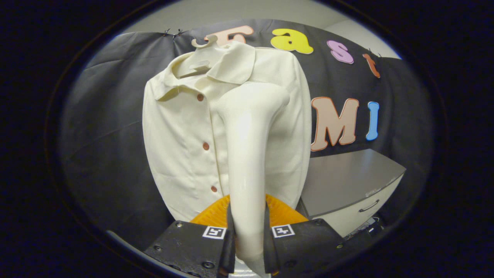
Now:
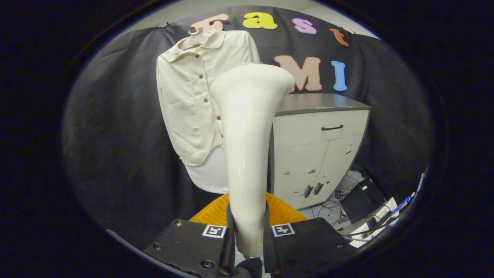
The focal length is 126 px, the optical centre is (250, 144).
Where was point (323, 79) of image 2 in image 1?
[357, 128]
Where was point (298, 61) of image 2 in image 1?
[337, 106]
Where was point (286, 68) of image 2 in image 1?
[323, 115]
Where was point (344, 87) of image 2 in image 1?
[375, 135]
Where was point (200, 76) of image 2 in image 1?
[205, 144]
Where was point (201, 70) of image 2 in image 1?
[206, 131]
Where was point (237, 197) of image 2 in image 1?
moved
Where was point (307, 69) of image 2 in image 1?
[345, 116]
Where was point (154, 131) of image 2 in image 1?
[147, 185]
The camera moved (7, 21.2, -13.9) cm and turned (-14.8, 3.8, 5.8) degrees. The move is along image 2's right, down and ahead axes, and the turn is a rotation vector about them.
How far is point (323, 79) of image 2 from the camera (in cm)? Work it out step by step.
Match in image 1: (357, 128)
Lens distortion: too large to triangulate
Depth ≈ 65.1 cm
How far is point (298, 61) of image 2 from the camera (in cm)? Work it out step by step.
Match in image 1: (337, 106)
Lens distortion: too large to triangulate
Depth ≈ 59.2 cm
